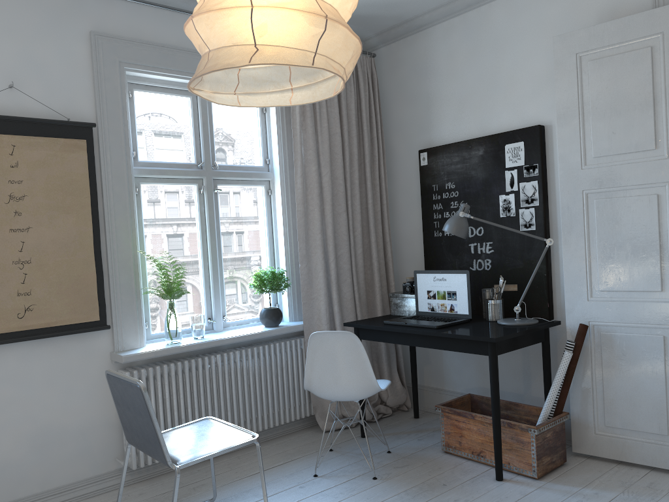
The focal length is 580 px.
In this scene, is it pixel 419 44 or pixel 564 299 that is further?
pixel 419 44

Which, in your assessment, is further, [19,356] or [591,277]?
[591,277]

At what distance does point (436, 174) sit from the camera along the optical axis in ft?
13.2

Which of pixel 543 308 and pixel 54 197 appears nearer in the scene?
pixel 54 197

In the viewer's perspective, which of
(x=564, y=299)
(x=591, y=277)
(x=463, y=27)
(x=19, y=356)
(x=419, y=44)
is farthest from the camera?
(x=419, y=44)

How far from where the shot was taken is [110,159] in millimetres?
3243

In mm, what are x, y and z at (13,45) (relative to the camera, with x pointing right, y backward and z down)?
(-1639, -2958, -1103)

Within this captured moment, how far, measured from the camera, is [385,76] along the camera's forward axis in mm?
4413

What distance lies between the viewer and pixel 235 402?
360 centimetres

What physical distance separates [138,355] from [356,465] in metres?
1.38

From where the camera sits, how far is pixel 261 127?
4046 millimetres

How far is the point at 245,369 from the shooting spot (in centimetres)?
365

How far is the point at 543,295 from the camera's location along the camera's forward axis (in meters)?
3.48

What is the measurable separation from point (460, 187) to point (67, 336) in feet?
8.44

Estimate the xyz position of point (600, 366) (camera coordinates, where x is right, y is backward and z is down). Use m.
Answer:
(1.45, -3.16, 0.57)

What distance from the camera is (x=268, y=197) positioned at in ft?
13.4

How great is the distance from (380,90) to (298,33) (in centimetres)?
363

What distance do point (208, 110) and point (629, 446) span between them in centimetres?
316

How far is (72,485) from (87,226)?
4.56 ft

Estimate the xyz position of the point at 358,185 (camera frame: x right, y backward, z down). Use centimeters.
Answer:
(17, -416, -55)

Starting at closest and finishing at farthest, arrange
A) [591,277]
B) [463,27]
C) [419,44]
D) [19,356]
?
[19,356]
[591,277]
[463,27]
[419,44]

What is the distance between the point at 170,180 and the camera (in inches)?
142

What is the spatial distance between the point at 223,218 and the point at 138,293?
2.64 ft
